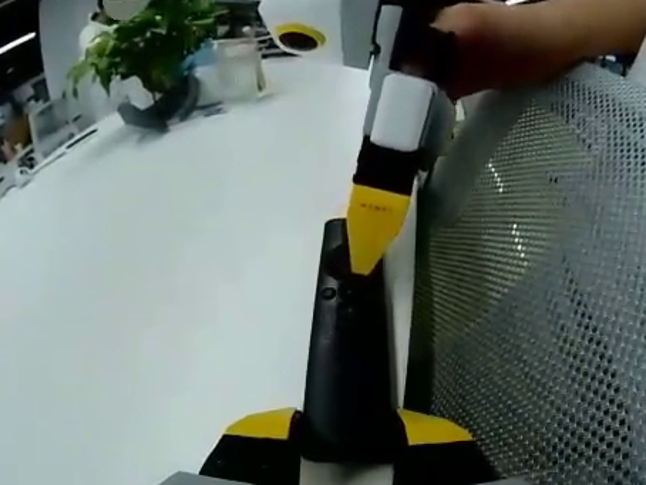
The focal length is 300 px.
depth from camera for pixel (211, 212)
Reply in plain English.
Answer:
Estimated at 25.0 cm.
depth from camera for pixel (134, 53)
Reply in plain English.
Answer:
Looks like 43.4 cm.
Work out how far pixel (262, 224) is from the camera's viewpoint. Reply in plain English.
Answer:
Pixel (262, 224) sits about 23.0 cm away.
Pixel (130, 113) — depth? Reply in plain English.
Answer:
It's 42.9 cm away.
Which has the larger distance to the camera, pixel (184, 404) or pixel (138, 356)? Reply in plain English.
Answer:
That would be pixel (138, 356).
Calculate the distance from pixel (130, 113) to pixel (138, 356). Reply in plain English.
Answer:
Roughly 48.0 cm.
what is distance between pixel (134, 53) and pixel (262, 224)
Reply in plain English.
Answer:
54.9 cm
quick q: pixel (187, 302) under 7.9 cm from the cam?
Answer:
no
